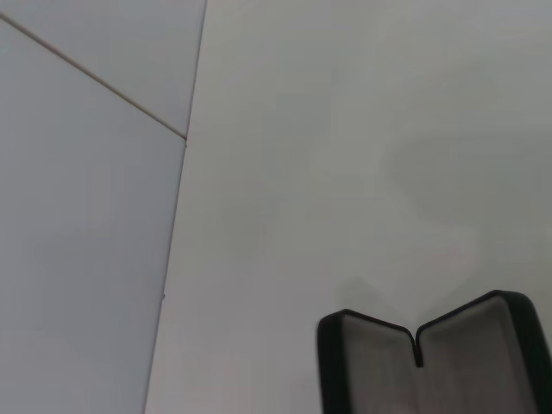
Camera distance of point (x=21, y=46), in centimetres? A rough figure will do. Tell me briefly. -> The depth of point (x=21, y=46) is 34 centimetres.
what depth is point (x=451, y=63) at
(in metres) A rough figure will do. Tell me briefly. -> The range from the camera to point (x=451, y=63) is 0.33 metres.
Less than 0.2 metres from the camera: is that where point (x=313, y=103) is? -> no
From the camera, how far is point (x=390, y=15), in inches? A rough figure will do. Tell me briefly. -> From where the picture was taken, point (x=390, y=15) is about 15 inches away.
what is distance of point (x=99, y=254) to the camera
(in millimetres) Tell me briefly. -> The camera is separated from point (x=99, y=254) by 362 millimetres.
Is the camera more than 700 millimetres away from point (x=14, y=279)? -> no
